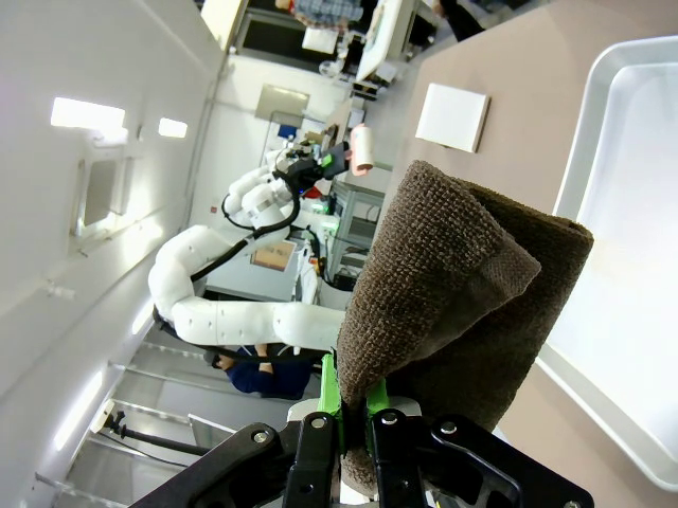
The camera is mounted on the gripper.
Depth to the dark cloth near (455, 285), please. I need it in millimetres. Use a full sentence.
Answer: From where the picture was taken, the dark cloth near (455, 285) is about 101 millimetres away.
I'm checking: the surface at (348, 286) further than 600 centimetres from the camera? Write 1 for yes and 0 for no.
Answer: 0
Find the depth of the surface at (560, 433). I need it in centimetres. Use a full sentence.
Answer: Relative to the camera, the surface at (560, 433) sits at a depth of 32.5 centimetres.
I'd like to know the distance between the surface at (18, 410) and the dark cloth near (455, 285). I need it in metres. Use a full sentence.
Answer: Measured point to point, the surface at (18, 410) and the dark cloth near (455, 285) are 2.874 metres apart.
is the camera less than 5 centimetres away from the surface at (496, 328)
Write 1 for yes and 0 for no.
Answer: 0
